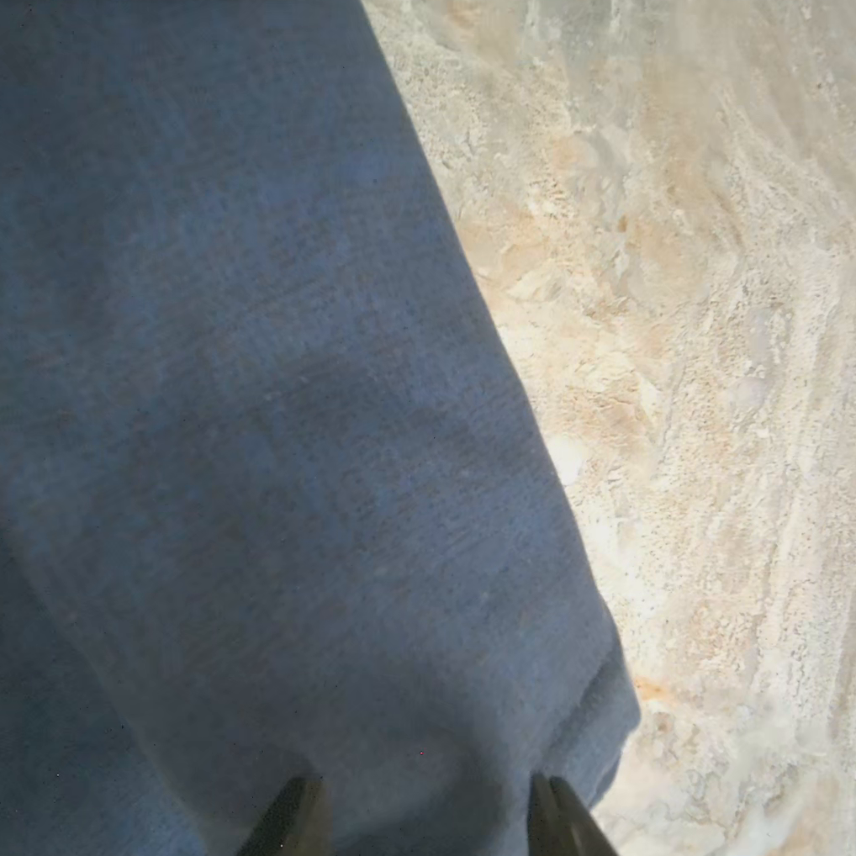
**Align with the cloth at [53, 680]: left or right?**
left

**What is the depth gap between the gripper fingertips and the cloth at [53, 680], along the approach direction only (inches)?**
0.8 in

